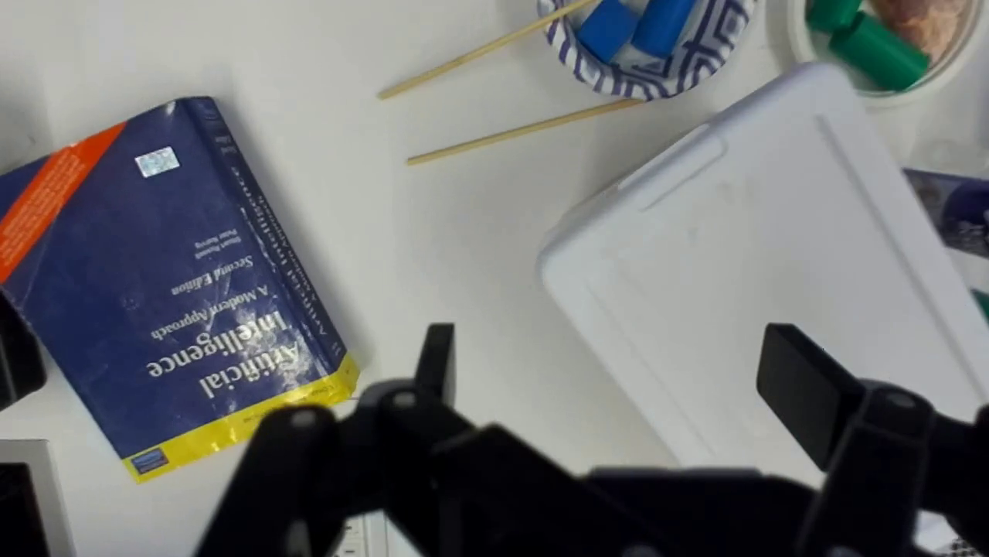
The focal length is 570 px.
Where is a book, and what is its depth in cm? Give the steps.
Location: (159, 291)
Opposite edges: (79, 142), (239, 440)
Apparent span = sqrt((239 - 79)^2 + (440 - 142)^2) = 338 px
Actual span ≈ 24.0 cm
Depth = focal length * actual span / apparent span = 570 * 24.0 / 338 = 40.5 cm
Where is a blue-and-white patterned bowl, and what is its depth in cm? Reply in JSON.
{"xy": [647, 78], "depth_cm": 40.1}
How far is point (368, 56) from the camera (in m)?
0.415
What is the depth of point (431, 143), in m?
0.435
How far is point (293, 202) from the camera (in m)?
0.442
